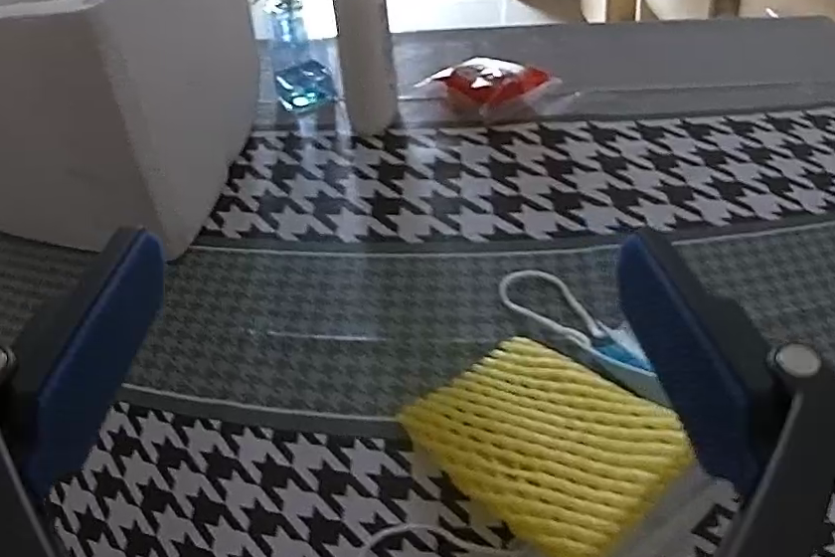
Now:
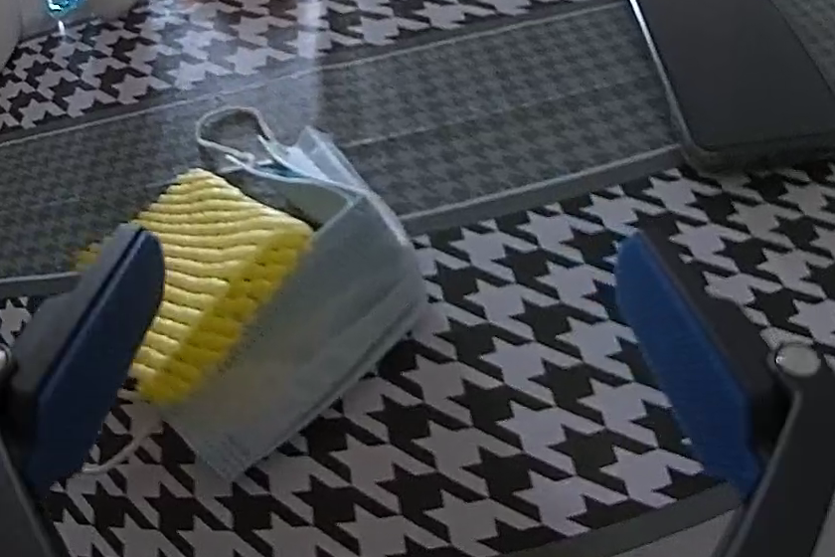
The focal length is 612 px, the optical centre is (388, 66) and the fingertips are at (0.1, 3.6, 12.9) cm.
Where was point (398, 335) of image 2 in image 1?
[711, 502]
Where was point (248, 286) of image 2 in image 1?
[666, 477]
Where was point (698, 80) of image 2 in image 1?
out of view
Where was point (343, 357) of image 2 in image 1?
[683, 520]
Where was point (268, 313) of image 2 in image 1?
[665, 494]
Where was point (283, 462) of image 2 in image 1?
out of view
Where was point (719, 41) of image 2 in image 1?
out of view
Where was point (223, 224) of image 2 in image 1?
[605, 413]
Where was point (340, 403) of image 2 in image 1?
[662, 553]
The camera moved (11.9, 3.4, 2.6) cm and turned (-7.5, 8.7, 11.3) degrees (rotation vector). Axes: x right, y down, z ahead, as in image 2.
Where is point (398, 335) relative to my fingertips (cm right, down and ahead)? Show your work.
In image 1: (711, 502)
Lens distortion: too large to triangulate
Depth by eye: about 17.1 cm
Right of the camera: about 0.3 cm
Down from the camera: about 8.1 cm
From the fingertips = (right, down, depth) - fingertips = (0.3, 8.1, 17.1) - (0.1, 3.6, 12.9) = (0.2, 4.5, 4.2) cm
Between the fingers? no
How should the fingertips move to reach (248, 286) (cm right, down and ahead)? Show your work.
In image 1: (666, 477)
Lens distortion: too large to triangulate
Depth by eye: about 14.5 cm
Right of the camera: about -3.6 cm
Down from the camera: about 5.6 cm
From the fingertips = (right, down, depth) - fingertips = (-3.6, 5.6, 14.5) - (0.1, 3.6, 12.9) = (-3.7, 2.0, 1.6) cm
Between the fingers? no
